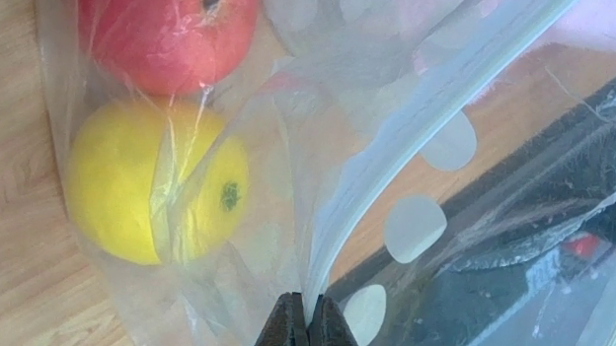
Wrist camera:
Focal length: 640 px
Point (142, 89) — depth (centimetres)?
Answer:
Approx. 19.7 cm
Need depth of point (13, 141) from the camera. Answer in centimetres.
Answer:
Approx. 29.6 cm
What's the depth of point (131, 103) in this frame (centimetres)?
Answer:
Approx. 19.8 cm
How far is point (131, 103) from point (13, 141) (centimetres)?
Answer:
Approx. 12.8 cm
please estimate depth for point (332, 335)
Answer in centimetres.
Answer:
Approx. 11.3 cm
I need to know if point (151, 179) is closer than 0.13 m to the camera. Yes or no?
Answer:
No
